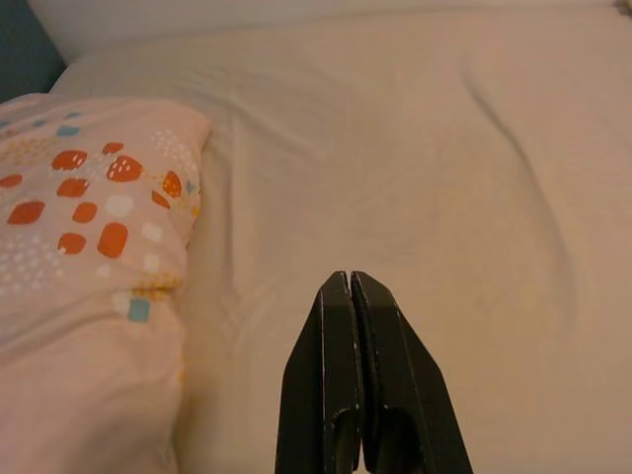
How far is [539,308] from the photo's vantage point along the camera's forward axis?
1.404ft

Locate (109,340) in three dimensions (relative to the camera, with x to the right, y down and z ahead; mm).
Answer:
(-173, 92, 333)

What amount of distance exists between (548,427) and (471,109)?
0.465 metres

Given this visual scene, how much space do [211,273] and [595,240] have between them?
1.536ft

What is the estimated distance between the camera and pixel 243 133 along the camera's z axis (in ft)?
2.178

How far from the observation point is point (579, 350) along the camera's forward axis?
1.320 feet

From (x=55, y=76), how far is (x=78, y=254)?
28.15 inches

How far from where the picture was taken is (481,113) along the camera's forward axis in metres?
0.631

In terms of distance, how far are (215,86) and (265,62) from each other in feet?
0.367

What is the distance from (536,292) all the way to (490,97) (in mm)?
365

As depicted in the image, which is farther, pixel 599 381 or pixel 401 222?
pixel 401 222

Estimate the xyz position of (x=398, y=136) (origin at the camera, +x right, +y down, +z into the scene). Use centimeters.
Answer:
(12.6, -14.3, 61.1)

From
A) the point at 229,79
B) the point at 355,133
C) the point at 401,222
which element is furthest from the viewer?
the point at 229,79

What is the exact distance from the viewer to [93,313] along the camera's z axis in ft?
1.100

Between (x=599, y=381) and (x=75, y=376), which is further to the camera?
(x=599, y=381)

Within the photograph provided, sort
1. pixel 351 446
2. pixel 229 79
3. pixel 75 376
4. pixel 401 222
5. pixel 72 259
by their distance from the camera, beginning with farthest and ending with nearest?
1. pixel 229 79
2. pixel 401 222
3. pixel 72 259
4. pixel 75 376
5. pixel 351 446

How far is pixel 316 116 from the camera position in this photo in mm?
668

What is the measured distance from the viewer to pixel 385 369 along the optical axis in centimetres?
7.2

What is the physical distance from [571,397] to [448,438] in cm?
40.7

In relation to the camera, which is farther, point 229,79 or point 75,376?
point 229,79

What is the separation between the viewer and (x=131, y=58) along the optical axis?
2.820ft

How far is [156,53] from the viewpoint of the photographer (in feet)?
2.824

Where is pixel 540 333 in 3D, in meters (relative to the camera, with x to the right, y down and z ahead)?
(0.233, 0.107, 0.413)
